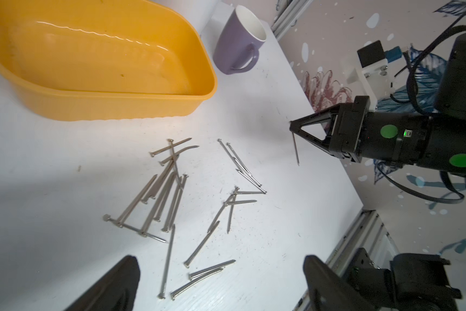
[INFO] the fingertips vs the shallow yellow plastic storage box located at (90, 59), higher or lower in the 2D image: lower
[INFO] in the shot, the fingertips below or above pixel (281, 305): above
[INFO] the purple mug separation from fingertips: 37.2 centimeters
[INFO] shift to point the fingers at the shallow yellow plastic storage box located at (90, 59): 18.4 centimeters left, then 8.9 centimeters up
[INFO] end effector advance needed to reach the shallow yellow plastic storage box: 22.4 centimeters
